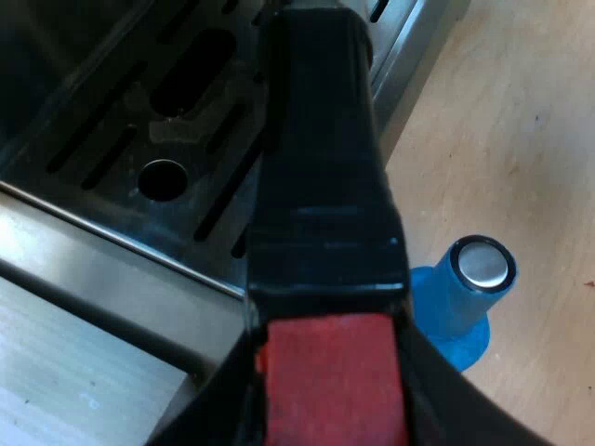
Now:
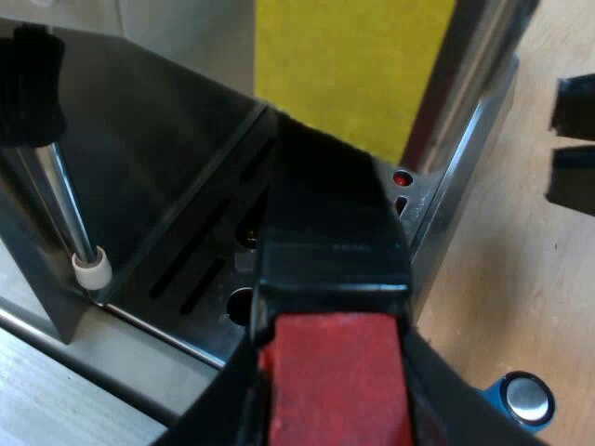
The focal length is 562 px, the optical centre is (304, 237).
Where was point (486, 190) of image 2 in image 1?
[460, 60]
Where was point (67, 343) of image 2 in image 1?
out of view
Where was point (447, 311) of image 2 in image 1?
[410, 192]
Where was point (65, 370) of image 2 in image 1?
out of view
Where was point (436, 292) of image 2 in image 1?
[399, 172]
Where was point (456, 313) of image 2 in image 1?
[421, 193]
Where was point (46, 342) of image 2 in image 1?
out of view
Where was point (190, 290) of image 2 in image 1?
[94, 163]
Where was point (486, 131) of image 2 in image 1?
out of view
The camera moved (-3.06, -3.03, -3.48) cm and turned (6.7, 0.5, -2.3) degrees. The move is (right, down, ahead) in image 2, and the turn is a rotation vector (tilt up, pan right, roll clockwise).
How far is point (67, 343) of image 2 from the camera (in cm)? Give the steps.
In image 1: out of view, so can't triangulate
Depth by eye ≈ 23.7 cm
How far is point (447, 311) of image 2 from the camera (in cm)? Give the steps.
In image 1: (410, 192)
Lens distortion: small
Without the rotation = (410, 192) rotated by (-6.7, -0.5, 2.3) degrees = (405, 262)
Disparity in y = 262 − 311 = -49 px
Pixels from centre = 262 − 237 = 25 px
Depth = (focal length × move down − pixels from centre × move ahead) / disparity = (562 × (-3.03) − 25 × (-3.48)) / (-49) = (-1702.86 − (-87)) / (-49) = -1615.86 / (-49) = 33.0 cm
